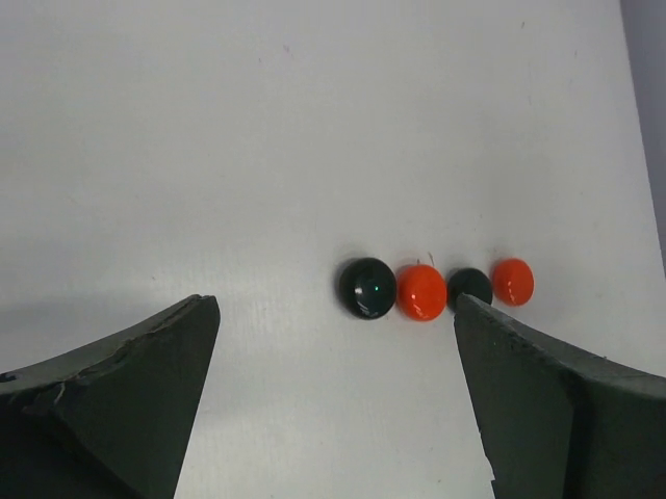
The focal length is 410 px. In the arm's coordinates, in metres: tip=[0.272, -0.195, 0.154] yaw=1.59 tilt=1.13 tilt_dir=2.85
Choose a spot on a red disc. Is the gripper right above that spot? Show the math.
Red disc: pixel (421, 286)
Where the gripper would land: (218, 308)
Gap right in the picture ~ 0.160 m
Gap up in the picture ~ 0.022 m
Picture right, in the arm's axes = (cos(yaw), sin(yaw)) = (cos(1.59), sin(1.59)) = (-0.019, 1.000)
Picture up, in the arm's axes = (-sin(yaw), cos(yaw)) = (-1.000, -0.019)
Move = gap right * picture right + gap up * picture up = 0.160 * (-0.019, 1.000) + 0.022 * (-1.000, -0.019) = (-0.025, 0.160) m
New position = tip + move = (0.272, -0.195) + (-0.025, 0.160) = (0.247, -0.035) m
Length of the move = sqrt((-0.025)**2 + 0.160**2) = 0.162 m
Lined up (within 0.02 m)? 0.162 >= 0.02, so no
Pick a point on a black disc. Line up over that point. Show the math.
Black disc: pixel (366, 286)
Where the gripper would land: (218, 308)
Gap right in the picture ~ 0.102 m
Gap up in the picture ~ 0.018 m
Picture right, in the arm's axes = (cos(yaw), sin(yaw)) = (cos(1.59), sin(1.59)) = (-0.019, 1.000)
Picture up, in the arm's axes = (-sin(yaw), cos(yaw)) = (-1.000, -0.019)
Move = gap right * picture right + gap up * picture up = 0.102 * (-0.019, 1.000) + 0.018 * (-1.000, -0.019) = (-0.020, 0.102) m
New position = tip + move = (0.272, -0.195) + (-0.020, 0.102) = (0.252, -0.093) m
Length of the move = sqrt((-0.020)**2 + 0.102**2) = 0.104 m
Already lined up (within 0.02 m)? 0.104 >= 0.02, so no
